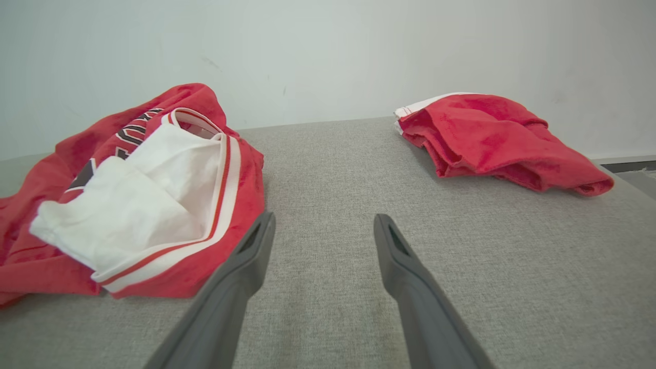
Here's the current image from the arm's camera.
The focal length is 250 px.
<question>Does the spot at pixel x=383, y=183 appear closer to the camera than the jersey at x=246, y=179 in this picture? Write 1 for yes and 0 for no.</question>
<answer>0</answer>
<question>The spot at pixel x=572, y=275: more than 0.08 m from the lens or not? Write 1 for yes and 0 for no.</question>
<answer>1</answer>
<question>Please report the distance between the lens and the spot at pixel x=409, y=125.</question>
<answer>Approximately 0.296 m</answer>
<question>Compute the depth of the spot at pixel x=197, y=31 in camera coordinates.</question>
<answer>Approximately 0.549 m</answer>
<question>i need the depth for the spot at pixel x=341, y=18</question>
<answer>Approximately 0.548 m</answer>
